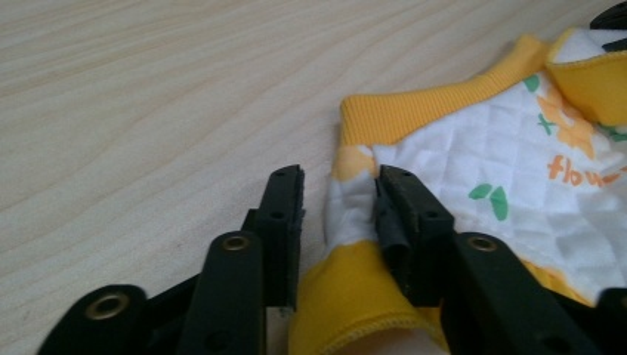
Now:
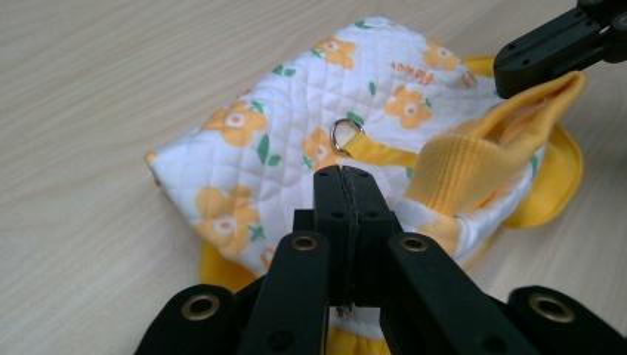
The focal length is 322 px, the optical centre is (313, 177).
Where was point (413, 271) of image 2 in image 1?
on the gripper
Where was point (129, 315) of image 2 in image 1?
out of view
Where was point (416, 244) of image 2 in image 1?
on the gripper
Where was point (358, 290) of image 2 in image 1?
on the gripper
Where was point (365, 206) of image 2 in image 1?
on the gripper
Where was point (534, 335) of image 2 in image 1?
on the gripper
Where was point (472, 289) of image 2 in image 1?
on the gripper
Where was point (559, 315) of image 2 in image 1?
on the gripper
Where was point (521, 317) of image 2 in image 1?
on the gripper
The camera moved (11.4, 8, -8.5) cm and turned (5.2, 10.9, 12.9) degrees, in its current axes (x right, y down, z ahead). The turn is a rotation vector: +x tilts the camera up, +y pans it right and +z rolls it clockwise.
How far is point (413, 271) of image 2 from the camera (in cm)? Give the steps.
In image 1: it moves with the camera, so can't triangulate
Depth ≈ 6.2 cm
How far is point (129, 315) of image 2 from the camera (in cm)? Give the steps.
In image 1: out of view, so can't triangulate
Depth ≈ 13.6 cm
